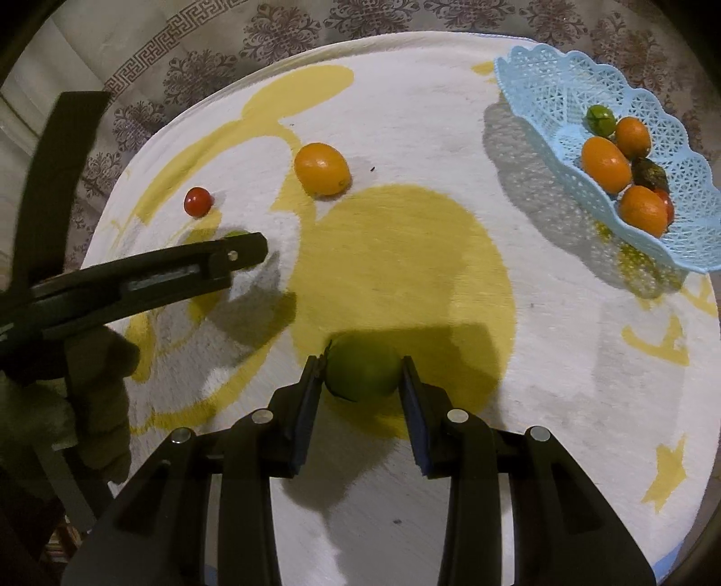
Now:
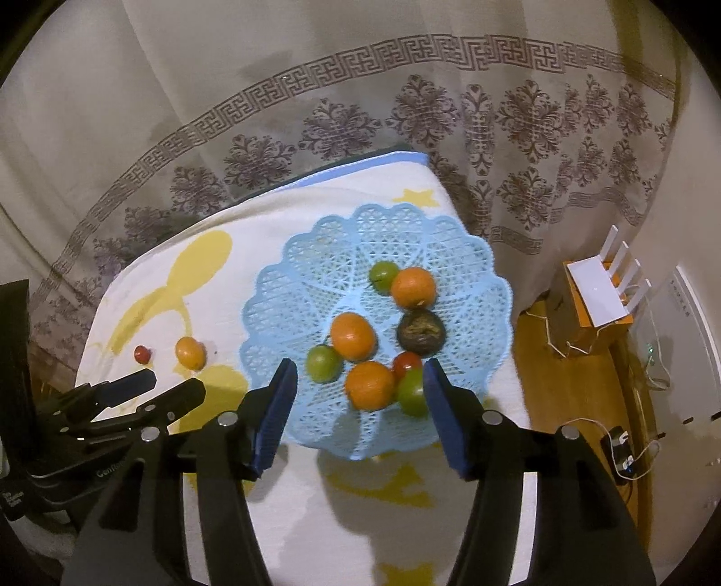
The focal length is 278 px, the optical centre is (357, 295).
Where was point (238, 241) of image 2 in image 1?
[363, 70]
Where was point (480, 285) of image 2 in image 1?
[679, 155]
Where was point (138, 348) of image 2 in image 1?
[192, 192]
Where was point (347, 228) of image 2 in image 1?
[560, 65]
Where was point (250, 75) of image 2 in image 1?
out of view
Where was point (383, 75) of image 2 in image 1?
out of view
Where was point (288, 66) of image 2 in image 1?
out of view
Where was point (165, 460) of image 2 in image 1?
on the gripper
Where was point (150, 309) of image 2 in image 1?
[212, 149]
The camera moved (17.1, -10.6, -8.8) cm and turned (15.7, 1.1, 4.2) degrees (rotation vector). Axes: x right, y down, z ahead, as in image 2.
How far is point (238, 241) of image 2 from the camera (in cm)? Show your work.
Match in image 1: (363, 70)
Lens distortion: too large to triangulate
Estimated depth ≈ 39.5 cm
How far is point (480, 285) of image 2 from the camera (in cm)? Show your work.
Match in image 1: (679, 155)
Lens distortion: too large to triangulate
Estimated depth ≈ 20.4 cm
